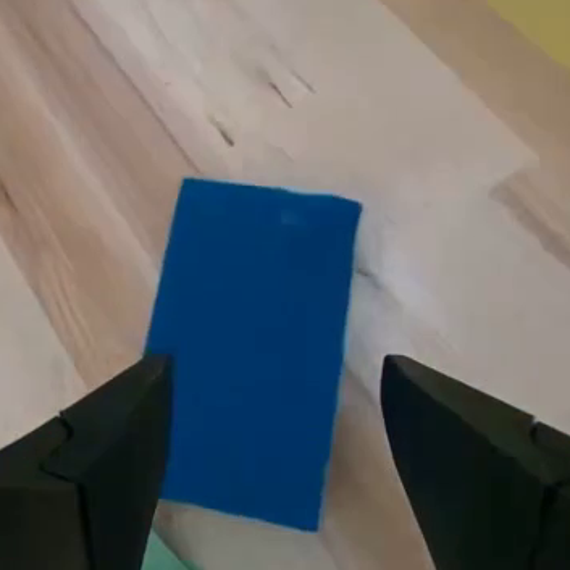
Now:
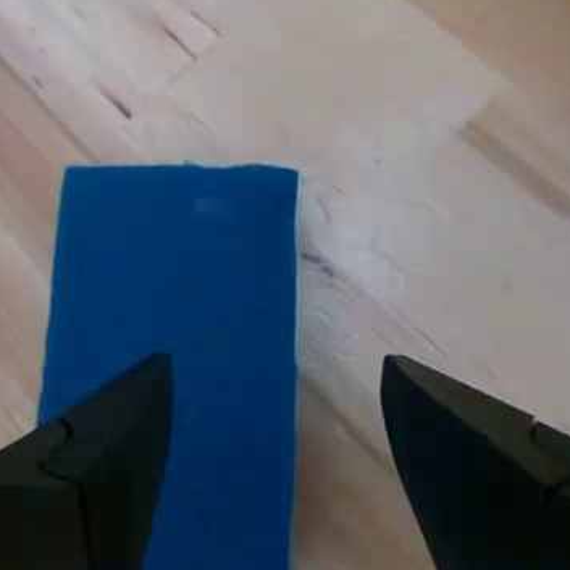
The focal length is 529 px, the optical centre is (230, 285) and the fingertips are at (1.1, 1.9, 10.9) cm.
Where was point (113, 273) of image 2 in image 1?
[212, 263]
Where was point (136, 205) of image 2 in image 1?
[235, 214]
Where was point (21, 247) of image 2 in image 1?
[135, 235]
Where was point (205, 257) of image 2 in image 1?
[285, 260]
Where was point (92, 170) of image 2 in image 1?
[204, 183]
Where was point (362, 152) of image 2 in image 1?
[413, 196]
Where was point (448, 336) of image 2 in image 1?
[464, 347]
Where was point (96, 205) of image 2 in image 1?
[203, 211]
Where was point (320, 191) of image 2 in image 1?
[377, 221]
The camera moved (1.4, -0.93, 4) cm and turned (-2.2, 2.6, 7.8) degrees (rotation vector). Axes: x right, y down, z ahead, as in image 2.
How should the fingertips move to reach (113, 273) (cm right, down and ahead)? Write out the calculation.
Same point in image 1: (212, 263)
Lens distortion: small
Without the rotation = (212, 263) rotated by (2.2, -2.6, -7.8) degrees = (184, 247)
Shift in x = 184 - 113 = 71 px
Pixels from centre = 184 - 230 = -46 px
Depth = (focal length * move right - pixels from centre * move ahead) / shift = (529 * 1.4 - (-46) * 4) / 71 = (740.6 - (-184)) / 71 = 924.6 / 71 = 13.0 cm
Right of the camera = (x - centre x) * depth / focal length = (113 - 230) * 13.0 / 529 = -2.9 cm
Down from the camera = (y - centre y) * depth / focal length = (273 - 285) * 13.0 / 529 = -0.3 cm
Offset = (right, down, depth) - fingertips = (-2.9, -0.3, 13.0) - (1.1, 1.9, 10.9) = (-4.0, -2.2, 2.1) cm
Is that point where the fingertips would close? no
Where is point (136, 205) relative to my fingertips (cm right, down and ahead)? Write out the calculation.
Same point in image 1: (235, 214)
Lens distortion: small
Without the rotation = (235, 214) rotated by (2.2, -2.6, -7.8) degrees = (200, 195)
Shift in x = 200 - 136 = 64 px
Pixels from centre = 200 - 230 = -30 px
Depth = (focal length * move right - pixels from centre * move ahead) / shift = (529 * 1.4 - (-30) * 4) / 64 = (740.6 - (-120)) / 64 = 860.6 / 64 = 13.4 cm
Right of the camera = (x - centre x) * depth / focal length = (136 - 230) * 13.4 / 529 = -2.4 cm
Down from the camera = (y - centre y) * depth / focal length = (205 - 285) * 13.4 / 529 = -2.0 cm
Offset = (right, down, depth) - fingertips = (-2.4, -2.0, 13.4) - (1.1, 1.9, 10.9) = (-3.5, -3.9, 2.5) cm
Is that point where the fingertips would close? no
